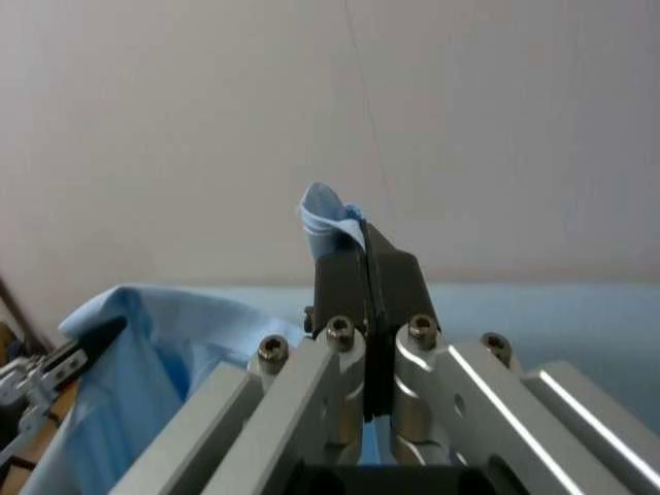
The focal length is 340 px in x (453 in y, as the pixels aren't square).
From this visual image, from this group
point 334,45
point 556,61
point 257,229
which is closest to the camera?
point 556,61

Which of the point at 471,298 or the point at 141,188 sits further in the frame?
the point at 141,188

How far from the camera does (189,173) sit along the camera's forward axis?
1111mm

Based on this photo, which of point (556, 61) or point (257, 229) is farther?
point (257, 229)

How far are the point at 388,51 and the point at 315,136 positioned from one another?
9.27 inches

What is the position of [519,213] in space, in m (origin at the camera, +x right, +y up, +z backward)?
(0.370, 0.051, -0.641)

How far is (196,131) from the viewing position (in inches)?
40.04

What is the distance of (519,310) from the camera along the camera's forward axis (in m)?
0.611

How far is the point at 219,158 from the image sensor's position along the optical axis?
1013mm

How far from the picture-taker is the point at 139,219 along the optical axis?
1.389m

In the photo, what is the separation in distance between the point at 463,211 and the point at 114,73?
1134 mm

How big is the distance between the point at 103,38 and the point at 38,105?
53.0cm

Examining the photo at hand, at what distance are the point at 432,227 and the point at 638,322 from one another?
0.361m

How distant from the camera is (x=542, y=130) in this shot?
22.52 inches

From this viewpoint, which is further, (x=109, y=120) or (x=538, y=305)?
(x=109, y=120)

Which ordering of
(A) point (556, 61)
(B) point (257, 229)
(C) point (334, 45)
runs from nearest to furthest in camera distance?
1. (A) point (556, 61)
2. (C) point (334, 45)
3. (B) point (257, 229)

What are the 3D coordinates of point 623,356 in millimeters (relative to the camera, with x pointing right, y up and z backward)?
(456, -124, -510)

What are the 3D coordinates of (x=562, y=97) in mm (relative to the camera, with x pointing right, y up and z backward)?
(384, 186, -541)

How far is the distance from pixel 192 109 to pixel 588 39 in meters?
0.934

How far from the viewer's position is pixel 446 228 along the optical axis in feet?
2.389

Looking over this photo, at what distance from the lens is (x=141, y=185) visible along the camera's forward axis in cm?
128.1

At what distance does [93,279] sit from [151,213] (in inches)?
29.16

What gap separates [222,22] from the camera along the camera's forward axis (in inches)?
32.17
